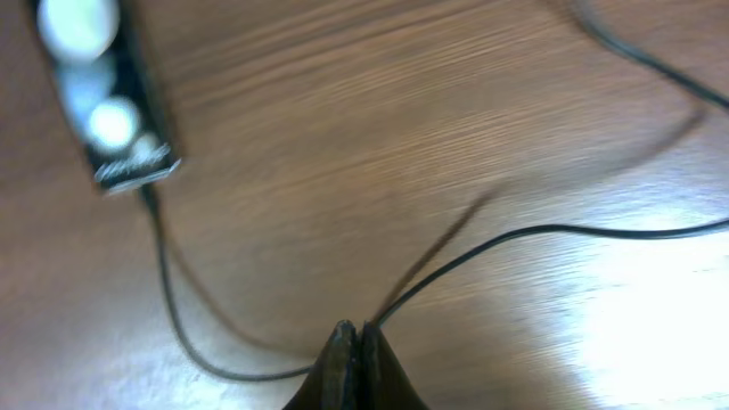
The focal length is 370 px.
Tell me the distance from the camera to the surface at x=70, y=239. 295 millimetres, roughly.
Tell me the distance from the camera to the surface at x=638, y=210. 228 millimetres, roughly.
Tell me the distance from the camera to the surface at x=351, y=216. 256 millimetres, roughly.
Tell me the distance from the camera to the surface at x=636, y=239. 232 millimetres, roughly.
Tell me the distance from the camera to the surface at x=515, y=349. 254 millimetres, roughly.
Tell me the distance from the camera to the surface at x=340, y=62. 240 millimetres, roughly.
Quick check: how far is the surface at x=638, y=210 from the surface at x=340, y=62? approx 210 millimetres
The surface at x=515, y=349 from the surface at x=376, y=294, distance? Straight line: 103 millimetres.
